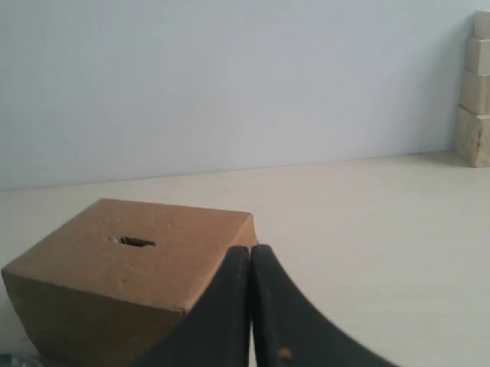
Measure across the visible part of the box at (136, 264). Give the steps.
Real span ≈ 21.3 cm
Endpoints: (32, 340), (214, 209)
Span in pixels = √((214 − 32)² + (340 − 209)²) = 224 px
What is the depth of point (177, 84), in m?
0.670
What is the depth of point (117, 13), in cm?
62.7
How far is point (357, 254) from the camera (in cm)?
45.1
